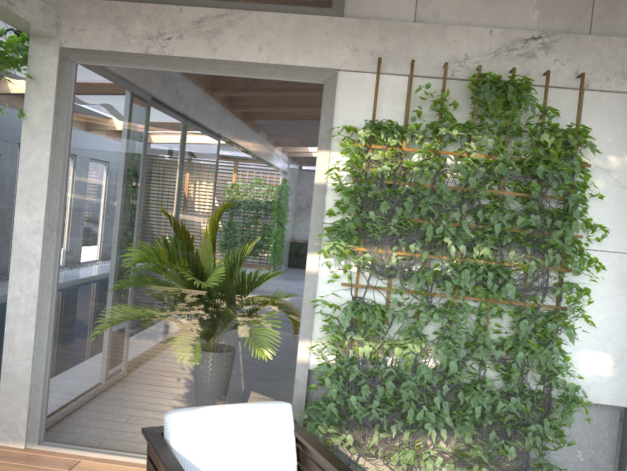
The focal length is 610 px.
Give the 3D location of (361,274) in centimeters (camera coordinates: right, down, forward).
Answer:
(31, 25, 390)

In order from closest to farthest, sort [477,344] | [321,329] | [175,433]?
[175,433] < [477,344] < [321,329]

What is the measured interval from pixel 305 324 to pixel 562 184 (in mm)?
1765

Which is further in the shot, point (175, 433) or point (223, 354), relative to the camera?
point (223, 354)

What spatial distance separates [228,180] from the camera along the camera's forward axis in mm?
3966

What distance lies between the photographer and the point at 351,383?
3.78 m

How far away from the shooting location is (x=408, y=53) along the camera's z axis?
3.80 meters

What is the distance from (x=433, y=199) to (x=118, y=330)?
7.25 ft

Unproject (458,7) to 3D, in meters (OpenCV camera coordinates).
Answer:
(0.90, -1.41, 3.80)

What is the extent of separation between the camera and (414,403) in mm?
3770

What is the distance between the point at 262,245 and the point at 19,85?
7591 mm

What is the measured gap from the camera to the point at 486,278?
12.0 feet

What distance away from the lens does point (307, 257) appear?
390 centimetres

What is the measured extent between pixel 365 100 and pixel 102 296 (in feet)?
7.01

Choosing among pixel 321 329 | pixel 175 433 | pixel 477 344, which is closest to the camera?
pixel 175 433

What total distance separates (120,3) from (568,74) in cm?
284

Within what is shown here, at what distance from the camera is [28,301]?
4037 mm

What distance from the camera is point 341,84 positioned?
3.87 m

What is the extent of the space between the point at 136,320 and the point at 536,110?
2.87m

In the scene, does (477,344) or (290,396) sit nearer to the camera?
(477,344)

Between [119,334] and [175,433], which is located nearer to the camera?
[175,433]

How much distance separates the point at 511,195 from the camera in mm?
3812

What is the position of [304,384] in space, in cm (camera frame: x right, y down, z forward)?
(-6, 95, 393)
